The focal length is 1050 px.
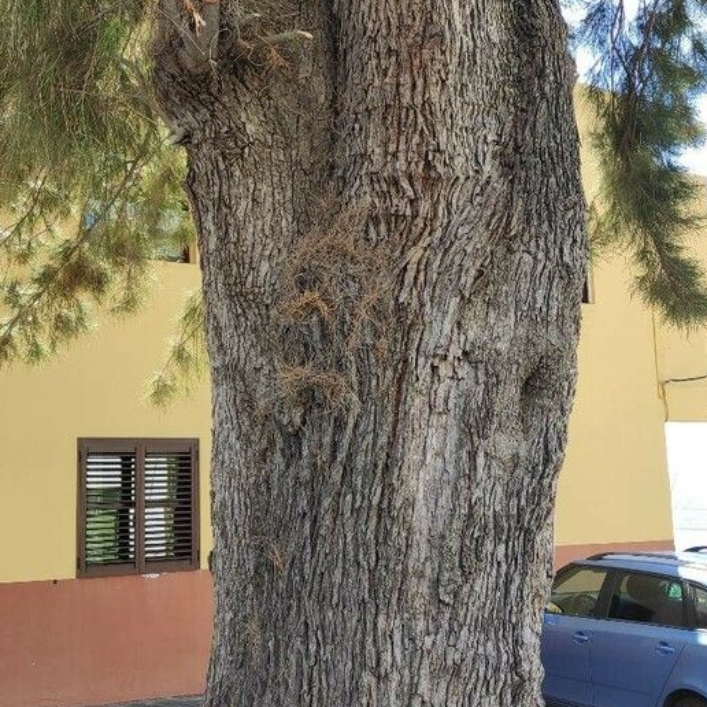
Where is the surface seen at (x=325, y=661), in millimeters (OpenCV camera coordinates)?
(-86, 947, 3239)

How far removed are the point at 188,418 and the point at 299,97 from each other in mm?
6181

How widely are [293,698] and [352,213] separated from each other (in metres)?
1.56

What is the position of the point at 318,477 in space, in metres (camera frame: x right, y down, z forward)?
(-0.11, 0.40, 3.36)

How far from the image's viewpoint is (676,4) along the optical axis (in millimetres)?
6240

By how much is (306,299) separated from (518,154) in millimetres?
907

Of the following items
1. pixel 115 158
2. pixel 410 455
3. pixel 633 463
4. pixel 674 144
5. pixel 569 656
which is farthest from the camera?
pixel 633 463

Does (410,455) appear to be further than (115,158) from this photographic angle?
No

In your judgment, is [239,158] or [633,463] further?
[633,463]

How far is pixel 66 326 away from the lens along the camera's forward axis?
7.13 metres

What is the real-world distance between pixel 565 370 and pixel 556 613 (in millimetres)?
5233

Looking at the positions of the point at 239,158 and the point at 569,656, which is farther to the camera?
the point at 569,656

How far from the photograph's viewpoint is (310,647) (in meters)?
3.26

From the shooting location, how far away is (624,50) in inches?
247

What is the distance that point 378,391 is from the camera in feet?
10.9

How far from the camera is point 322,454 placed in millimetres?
3366

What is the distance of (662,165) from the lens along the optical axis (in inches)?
234

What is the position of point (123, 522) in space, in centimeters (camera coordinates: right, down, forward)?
(-199, 147, 911)

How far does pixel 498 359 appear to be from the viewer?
342 cm

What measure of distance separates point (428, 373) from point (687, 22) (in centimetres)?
406

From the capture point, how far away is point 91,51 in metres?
4.17

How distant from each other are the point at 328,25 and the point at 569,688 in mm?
5838

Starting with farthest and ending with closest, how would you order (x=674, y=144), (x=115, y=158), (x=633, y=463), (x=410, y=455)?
(x=633, y=463), (x=674, y=144), (x=115, y=158), (x=410, y=455)
